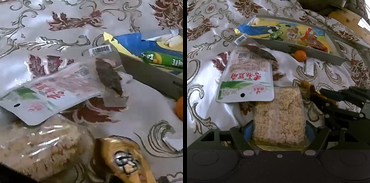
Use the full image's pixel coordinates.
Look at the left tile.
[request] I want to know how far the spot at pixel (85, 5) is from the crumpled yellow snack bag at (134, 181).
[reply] Close to 603 millimeters.
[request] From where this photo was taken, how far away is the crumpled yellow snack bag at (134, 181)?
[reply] The camera is 109 millimeters from the crumpled yellow snack bag at (134, 181).
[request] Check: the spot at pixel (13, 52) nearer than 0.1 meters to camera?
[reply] No
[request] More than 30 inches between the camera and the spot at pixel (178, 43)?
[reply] No
